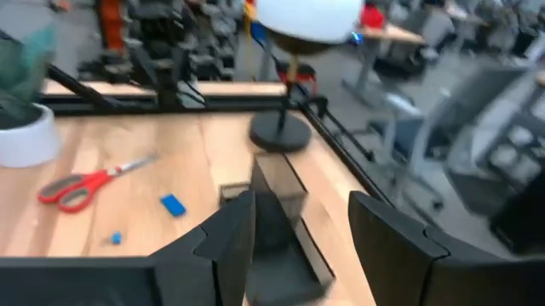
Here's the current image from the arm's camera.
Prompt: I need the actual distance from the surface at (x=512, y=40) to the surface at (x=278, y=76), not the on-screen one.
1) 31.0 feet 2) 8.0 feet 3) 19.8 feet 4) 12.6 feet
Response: 4)

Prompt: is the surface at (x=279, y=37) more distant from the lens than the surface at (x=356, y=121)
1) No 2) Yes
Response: 1)

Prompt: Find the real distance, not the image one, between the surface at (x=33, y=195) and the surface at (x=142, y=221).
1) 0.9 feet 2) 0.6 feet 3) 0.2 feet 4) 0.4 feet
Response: 2)

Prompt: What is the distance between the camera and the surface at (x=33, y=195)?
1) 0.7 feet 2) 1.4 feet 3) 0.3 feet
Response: 2)

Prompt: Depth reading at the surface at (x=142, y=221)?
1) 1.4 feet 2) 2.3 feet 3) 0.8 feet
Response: 1)

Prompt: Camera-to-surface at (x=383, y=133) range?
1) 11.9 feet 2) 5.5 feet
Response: 2)

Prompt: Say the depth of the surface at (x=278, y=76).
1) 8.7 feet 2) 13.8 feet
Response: 1)

